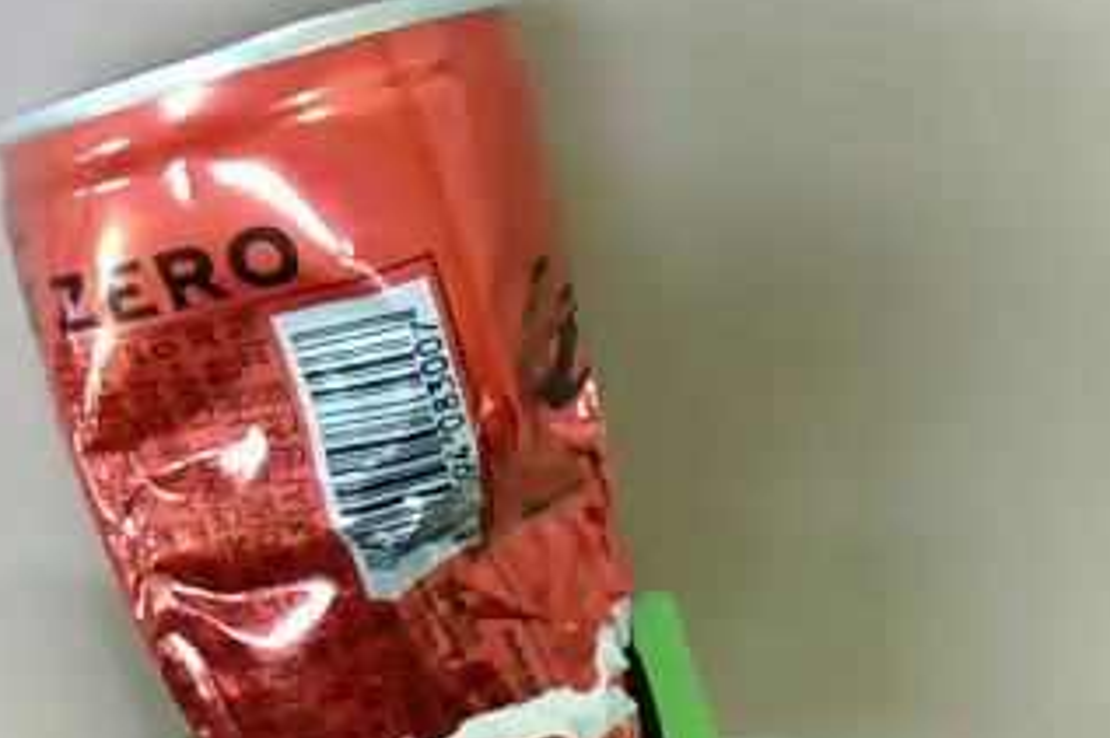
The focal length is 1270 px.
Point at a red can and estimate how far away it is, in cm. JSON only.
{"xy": [288, 243], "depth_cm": 10.4}
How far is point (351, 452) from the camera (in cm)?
10.7
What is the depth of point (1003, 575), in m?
0.153
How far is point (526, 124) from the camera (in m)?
0.112
